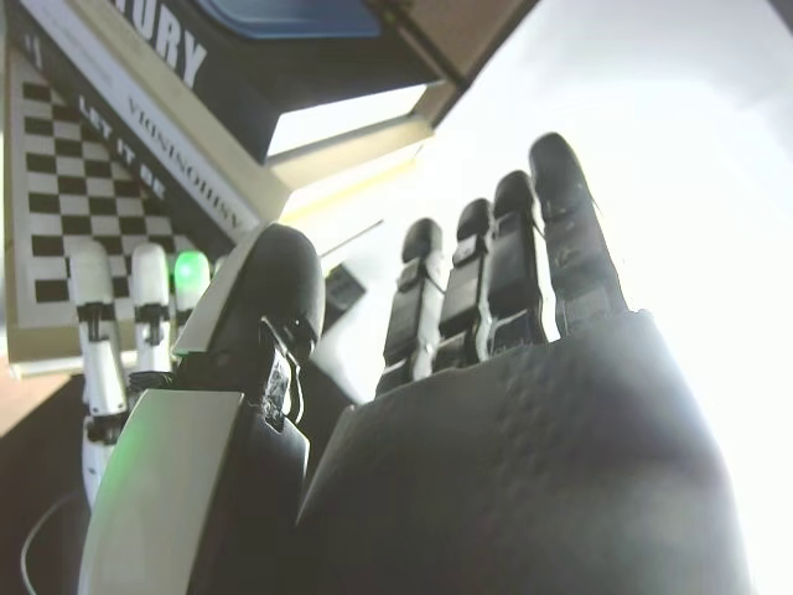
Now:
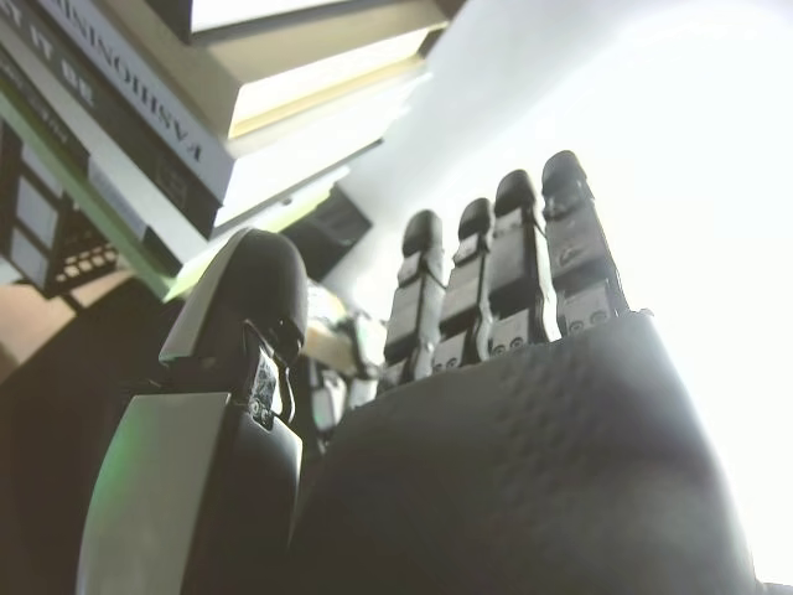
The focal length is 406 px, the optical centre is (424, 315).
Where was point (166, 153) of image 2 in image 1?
[220, 235]
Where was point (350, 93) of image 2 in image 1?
[361, 192]
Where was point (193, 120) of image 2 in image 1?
[246, 210]
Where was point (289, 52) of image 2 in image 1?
[322, 168]
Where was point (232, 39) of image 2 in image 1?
[285, 160]
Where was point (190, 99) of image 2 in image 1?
[247, 199]
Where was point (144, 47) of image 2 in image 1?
[215, 162]
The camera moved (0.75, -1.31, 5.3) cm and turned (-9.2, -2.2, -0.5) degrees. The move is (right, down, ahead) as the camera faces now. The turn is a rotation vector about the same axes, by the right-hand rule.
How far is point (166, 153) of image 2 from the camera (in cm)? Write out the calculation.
In image 1: (220, 235)
Lens distortion: small
Without the rotation = (220, 235) rotated by (9.2, 2.2, 0.5) degrees = (231, 165)
Disparity in x = 231 - 166 = 65 px
Pixels from centre = 231 - 424 = -193 px
Depth = (focal length * move right - pixels from centre * move ahead) / disparity = (406 * 0.75 - (-193) * 5.3) / 65 = (304.5 - (-1022.9)) / 65 = 1327.4 / 65 = 20.4 cm
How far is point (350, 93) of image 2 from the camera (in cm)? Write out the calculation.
In image 1: (361, 192)
Lens distortion: small
Without the rotation = (361, 192) rotated by (9.2, 2.2, 0.5) degrees = (375, 117)
Disparity in x = 375 - 350 = 25 px
Pixels from centre = 375 - 424 = -49 px
Depth = (focal length * move right - pixels from centre * move ahead) / disparity = (406 * 0.75 - (-49) * 5.3) / 25 = (304.5 - (-259.7)) / 25 = 564.2 / 25 = 22.6 cm
